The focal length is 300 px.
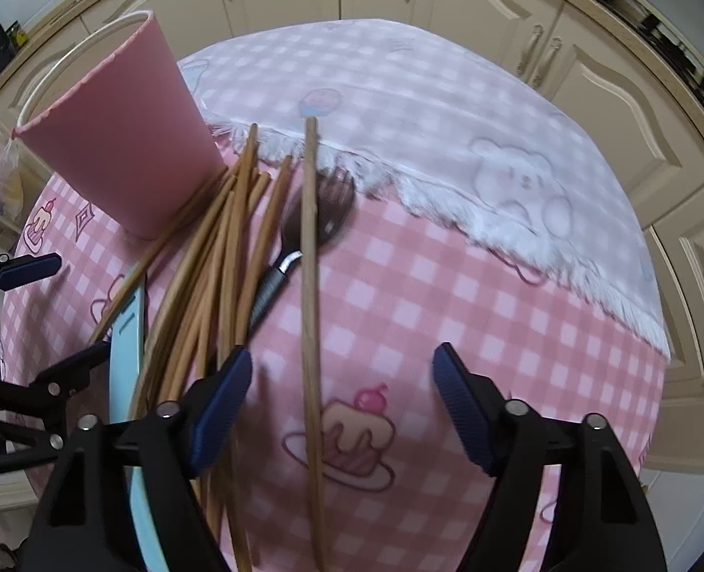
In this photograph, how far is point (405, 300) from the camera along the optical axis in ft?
0.47

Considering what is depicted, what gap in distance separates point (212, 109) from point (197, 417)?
7.98 inches

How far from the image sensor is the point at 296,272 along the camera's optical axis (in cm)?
14.7

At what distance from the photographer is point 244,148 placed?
16.2 cm

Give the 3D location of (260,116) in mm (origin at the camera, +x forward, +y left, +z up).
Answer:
(172, 60, 112)

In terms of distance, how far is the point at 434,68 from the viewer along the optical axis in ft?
0.62

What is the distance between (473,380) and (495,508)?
5.1cm

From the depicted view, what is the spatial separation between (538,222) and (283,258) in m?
0.15

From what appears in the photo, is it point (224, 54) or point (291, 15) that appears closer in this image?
point (224, 54)

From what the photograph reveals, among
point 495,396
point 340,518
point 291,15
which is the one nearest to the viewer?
point 495,396

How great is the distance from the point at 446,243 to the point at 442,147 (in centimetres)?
6.4

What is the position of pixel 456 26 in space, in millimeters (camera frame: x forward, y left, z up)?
(506, -265, 629)

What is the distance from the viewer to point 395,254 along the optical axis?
15.0 cm

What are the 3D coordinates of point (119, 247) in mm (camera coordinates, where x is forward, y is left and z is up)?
(149, 146, 22)

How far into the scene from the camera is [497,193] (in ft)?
0.52

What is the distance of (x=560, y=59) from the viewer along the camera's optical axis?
1.146 ft

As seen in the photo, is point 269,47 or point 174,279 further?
point 269,47

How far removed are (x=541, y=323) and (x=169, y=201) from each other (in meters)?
0.21

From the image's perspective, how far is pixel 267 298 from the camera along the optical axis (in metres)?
0.14

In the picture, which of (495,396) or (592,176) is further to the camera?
(592,176)

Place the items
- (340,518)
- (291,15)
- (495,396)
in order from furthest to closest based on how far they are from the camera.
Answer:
(291,15)
(340,518)
(495,396)

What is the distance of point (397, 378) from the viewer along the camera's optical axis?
0.441ft

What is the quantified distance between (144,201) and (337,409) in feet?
0.45
